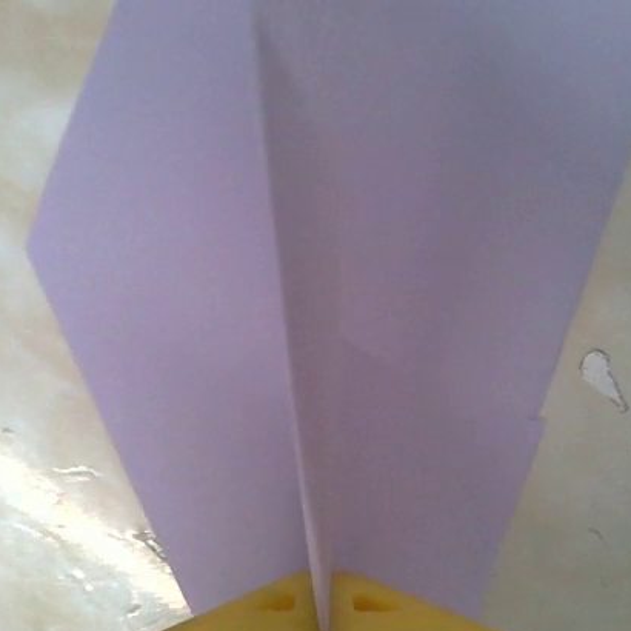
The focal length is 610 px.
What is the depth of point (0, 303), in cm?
11.1
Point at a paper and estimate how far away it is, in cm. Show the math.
Pixel: (322, 219)
Endpoints: (50, 301), (574, 307)
Apparent size = √((574 − 50)² + (307 − 301)²) = 524 px
Physical size ≈ 9.5 cm
Distance = focal length × physical size ÷ apparent size = 610 × 9.5 ÷ 524 = 11.1 cm
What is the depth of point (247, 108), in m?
0.110
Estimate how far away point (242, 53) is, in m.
0.110
